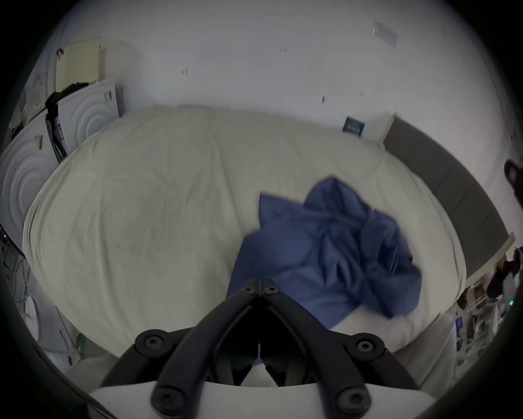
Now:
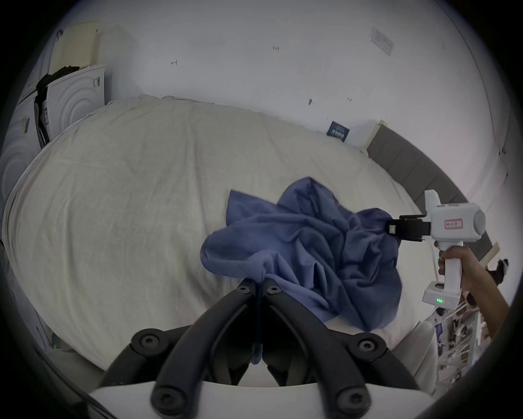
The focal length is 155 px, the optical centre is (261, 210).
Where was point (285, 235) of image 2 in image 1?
[314, 231]
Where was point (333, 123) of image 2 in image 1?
[348, 118]
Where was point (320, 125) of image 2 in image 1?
[335, 122]
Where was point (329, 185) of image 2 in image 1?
[350, 182]
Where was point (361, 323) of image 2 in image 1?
[383, 312]
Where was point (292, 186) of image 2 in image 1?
[318, 186]
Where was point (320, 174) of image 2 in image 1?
[341, 171]
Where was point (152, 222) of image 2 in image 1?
[189, 226]
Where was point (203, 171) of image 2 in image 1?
[232, 176]
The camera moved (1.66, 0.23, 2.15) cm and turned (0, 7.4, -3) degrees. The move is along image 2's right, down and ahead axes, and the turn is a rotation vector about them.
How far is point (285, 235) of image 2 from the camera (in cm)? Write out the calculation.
Match in image 1: (314, 231)
Lens distortion: small
With the camera's turn undone = (314, 231) rotated by (0, -7.4, 3) degrees = (291, 232)
Disparity in x = 291 - 285 = 6 px, too small to triangulate
Depth ~ 24.0 cm
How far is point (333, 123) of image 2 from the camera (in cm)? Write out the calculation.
Match in image 1: (348, 118)
Lens distortion: too large to triangulate
Depth ~ 97.7 cm
